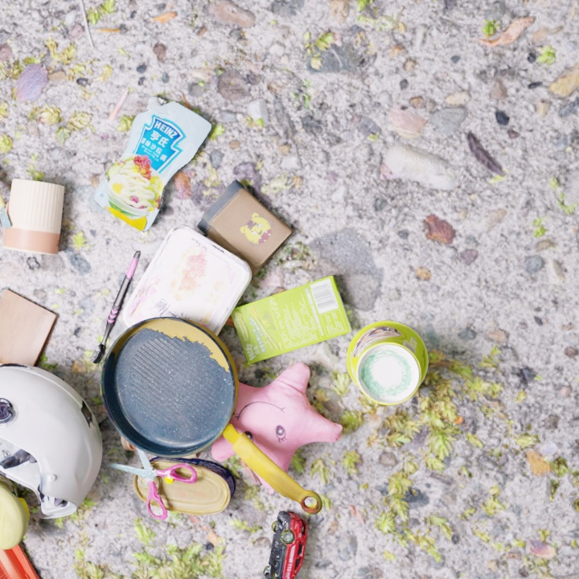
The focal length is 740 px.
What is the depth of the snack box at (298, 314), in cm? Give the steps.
Opposite edges: (238, 336), (342, 301)
Real size ≈ 15.8 cm
Size in the image = √((342 − 238)² + (336 − 301)²) = 110 px
Depth = focal length × real size / size in the image = 740 × 15.8 / 110 = 106.3 cm
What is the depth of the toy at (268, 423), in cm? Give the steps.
Opposite edges: (211, 455), (308, 400)
Real size ≈ 15.8 cm
Size in the image = √((308 − 211)² + (455 − 400)²) = 112 px
Depth = focal length × real size / size in the image = 740 × 15.8 / 112 = 104.4 cm
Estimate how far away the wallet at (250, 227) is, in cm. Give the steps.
Opposite edges: (214, 202), (273, 254)
Real size ≈ 11.4 cm
Size in the image = √((273 − 214)² + (254 − 202)²) = 79 px
Depth = focal length × real size / size in the image = 740 × 11.4 / 79 = 106.8 cm
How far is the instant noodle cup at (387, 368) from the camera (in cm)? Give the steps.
Opposite edges: (387, 321), (387, 405)
Real size ≈ 11.2 cm
Size in the image = 405 − 321 = 84 px
Depth = focal length × real size / size in the image = 740 × 11.2 / 84 = 98.7 cm
